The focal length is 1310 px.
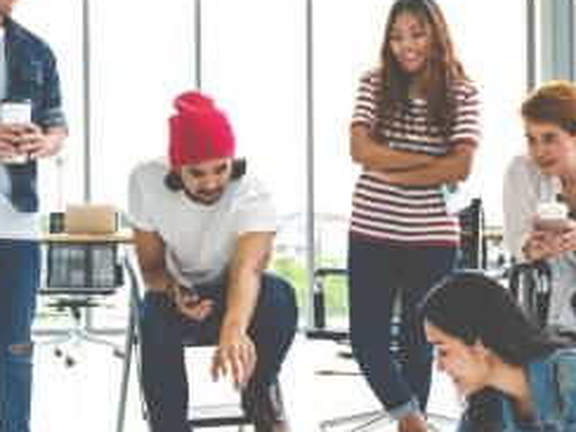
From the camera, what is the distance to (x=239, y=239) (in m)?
3.32

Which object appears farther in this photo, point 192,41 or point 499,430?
point 192,41

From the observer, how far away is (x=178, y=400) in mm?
3328

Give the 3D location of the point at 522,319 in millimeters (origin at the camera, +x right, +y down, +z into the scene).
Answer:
(413, 182, 2324)

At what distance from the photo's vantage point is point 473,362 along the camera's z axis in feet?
7.55

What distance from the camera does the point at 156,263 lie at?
3406 millimetres

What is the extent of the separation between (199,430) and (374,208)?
5.30 feet

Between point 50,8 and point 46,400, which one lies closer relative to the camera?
point 46,400

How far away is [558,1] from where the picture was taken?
876 centimetres

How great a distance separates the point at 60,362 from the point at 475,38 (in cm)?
351

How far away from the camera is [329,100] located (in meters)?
8.59

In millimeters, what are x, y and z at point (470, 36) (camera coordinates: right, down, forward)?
(1233, -1209, 8818)

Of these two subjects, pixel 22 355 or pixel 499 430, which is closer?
pixel 499 430

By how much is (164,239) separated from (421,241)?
678mm

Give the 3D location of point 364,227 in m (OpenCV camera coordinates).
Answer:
(0.21, 0.03, 3.52)

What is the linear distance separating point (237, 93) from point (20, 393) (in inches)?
209

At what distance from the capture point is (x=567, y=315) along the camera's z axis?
12.0 feet

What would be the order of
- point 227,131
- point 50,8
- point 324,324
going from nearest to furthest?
point 227,131
point 324,324
point 50,8

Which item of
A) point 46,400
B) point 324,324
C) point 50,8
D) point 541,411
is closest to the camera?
point 541,411

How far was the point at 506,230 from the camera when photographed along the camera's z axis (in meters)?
3.71

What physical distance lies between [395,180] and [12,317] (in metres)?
1.05

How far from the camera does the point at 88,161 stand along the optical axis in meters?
8.32

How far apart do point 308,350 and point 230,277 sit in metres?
4.81
